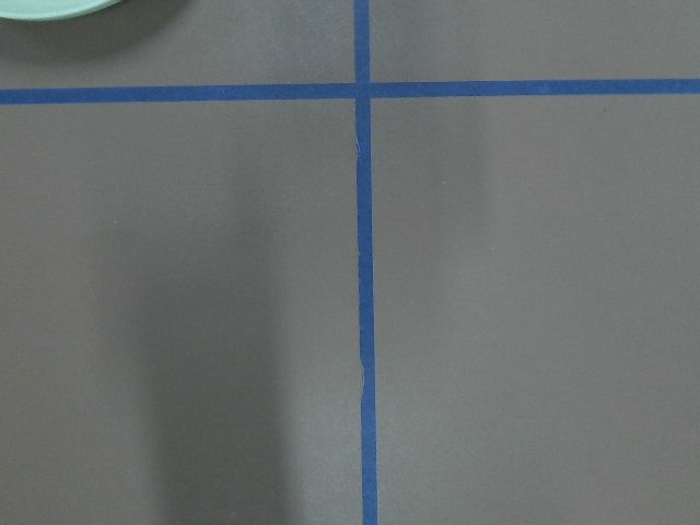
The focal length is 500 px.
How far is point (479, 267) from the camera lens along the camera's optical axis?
35.8 cm

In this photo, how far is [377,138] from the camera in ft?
1.16

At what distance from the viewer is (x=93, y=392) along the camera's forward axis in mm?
353

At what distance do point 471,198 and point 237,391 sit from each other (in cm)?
21.4

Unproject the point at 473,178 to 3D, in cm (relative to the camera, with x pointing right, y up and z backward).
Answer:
(8.7, 5.8, -35.6)

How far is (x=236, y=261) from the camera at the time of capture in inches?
13.88

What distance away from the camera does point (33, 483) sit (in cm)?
35.4

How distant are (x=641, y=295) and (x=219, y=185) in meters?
0.31

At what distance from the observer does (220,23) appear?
13.63 inches

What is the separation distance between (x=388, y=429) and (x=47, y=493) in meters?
0.24

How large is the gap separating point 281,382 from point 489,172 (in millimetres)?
209

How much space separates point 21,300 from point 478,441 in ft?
1.10

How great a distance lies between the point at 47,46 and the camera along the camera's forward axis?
34.2 centimetres

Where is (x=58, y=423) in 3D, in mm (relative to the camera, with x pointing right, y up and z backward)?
(-204, -114, -352)

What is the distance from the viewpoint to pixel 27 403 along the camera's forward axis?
0.35 metres

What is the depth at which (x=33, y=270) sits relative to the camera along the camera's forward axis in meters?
0.35

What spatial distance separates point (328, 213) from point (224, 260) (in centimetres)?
8.0

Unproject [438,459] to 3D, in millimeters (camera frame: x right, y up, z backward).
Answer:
(63, -143, -362)
